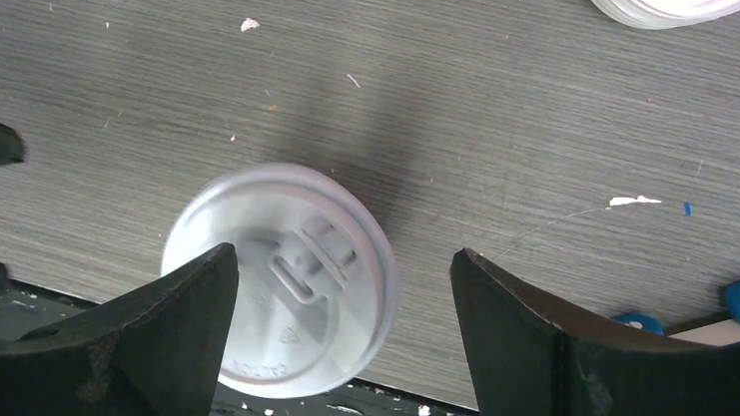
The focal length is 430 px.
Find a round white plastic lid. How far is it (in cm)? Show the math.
Location: (318, 290)
Edges: (230, 175), (342, 383)
Size in the image = sqrt((342 - 230)**2 + (383 - 175)**2) = 236 px
Physical size ~ 8.5 cm
Distance from the camera = focal length * physical size / size in the image = 430 * 8.5 / 236 = 15.5 cm
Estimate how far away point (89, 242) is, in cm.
27.2
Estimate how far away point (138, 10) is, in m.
0.240
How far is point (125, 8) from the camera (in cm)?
24.1
